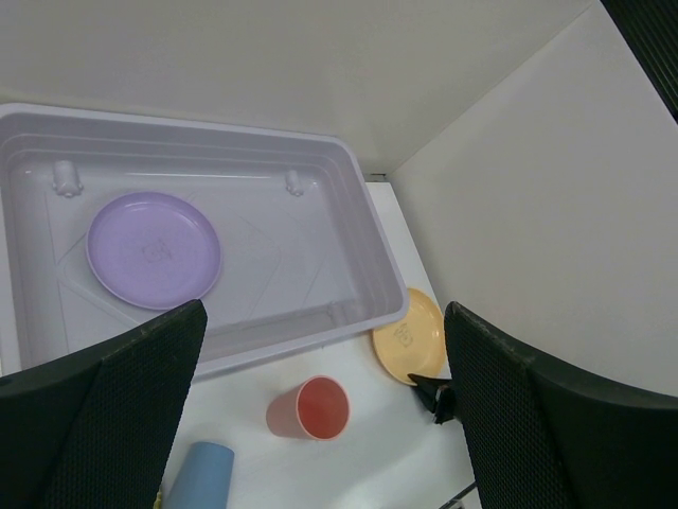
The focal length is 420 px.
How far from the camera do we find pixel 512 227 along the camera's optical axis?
0.860 meters

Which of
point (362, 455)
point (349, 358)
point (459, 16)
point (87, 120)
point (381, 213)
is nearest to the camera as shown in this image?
point (87, 120)

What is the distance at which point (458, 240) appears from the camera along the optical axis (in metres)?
0.968

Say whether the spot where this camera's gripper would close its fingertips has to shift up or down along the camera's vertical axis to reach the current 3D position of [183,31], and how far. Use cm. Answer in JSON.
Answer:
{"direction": "up", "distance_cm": 29.8}

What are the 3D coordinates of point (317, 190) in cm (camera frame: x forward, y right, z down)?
(91.3, -4.8, -14.8)

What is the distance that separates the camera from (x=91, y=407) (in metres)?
0.081

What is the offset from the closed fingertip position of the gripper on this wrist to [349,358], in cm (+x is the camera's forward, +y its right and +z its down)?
(63.8, 2.5, 17.3)

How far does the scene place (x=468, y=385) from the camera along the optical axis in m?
0.117

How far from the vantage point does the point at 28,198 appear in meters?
0.582

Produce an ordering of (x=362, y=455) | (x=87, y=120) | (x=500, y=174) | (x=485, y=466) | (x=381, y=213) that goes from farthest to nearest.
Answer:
(x=381, y=213), (x=500, y=174), (x=362, y=455), (x=87, y=120), (x=485, y=466)

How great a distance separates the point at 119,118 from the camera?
0.599m

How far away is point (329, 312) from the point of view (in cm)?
80.2

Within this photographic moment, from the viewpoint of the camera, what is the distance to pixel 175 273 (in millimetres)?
665

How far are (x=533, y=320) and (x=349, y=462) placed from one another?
462 mm

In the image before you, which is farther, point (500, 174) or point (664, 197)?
point (500, 174)

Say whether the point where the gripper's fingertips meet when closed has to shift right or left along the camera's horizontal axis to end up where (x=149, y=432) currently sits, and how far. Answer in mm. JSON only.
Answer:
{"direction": "left", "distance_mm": 42}

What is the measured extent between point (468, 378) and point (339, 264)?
2.457ft

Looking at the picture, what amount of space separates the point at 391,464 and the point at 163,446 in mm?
723

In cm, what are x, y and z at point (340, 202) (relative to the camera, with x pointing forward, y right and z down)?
(88.0, 0.3, -11.8)

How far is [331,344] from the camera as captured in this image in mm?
778

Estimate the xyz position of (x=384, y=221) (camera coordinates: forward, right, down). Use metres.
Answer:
(1.010, 0.109, -0.090)

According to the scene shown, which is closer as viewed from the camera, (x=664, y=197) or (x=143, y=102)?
(x=143, y=102)

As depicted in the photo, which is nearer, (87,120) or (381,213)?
(87,120)

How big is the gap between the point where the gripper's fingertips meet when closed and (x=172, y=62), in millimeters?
535

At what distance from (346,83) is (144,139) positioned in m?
0.342

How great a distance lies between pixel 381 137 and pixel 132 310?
2.009ft

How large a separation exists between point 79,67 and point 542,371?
0.621 metres
